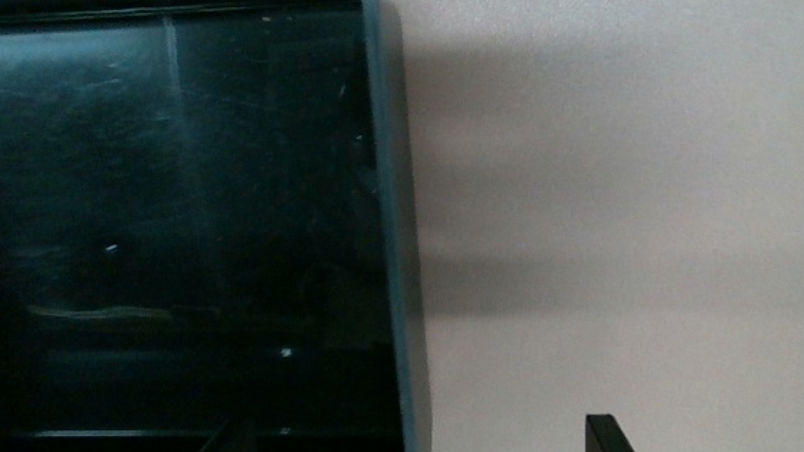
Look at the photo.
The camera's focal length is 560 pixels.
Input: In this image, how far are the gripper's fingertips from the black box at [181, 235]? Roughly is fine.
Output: approx 17 cm
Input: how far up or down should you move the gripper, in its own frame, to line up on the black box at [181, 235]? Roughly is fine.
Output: up: 4 cm
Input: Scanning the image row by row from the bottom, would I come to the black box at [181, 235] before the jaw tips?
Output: no
